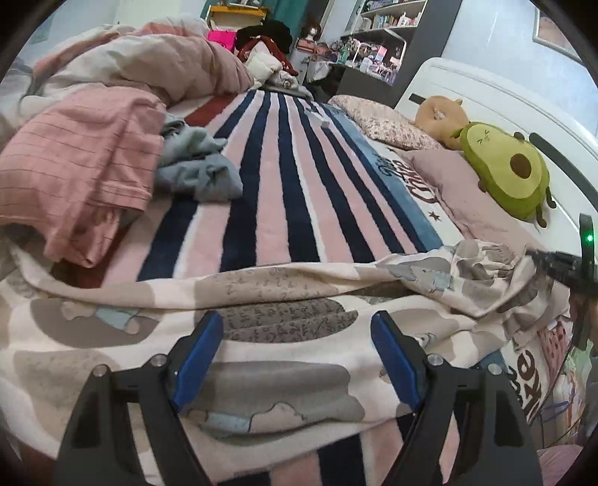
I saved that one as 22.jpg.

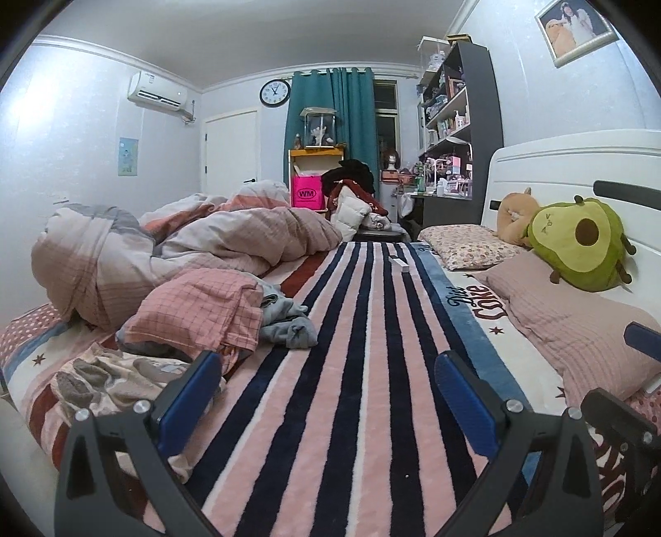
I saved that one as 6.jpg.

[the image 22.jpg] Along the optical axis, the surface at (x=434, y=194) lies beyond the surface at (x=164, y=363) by 45 cm.
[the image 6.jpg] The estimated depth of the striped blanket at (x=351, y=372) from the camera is 39 cm.
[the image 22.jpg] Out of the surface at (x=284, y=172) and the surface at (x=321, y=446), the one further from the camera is the surface at (x=284, y=172).
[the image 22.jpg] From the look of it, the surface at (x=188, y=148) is 25 cm from the camera.
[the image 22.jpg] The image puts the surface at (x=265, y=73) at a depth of 133 cm.
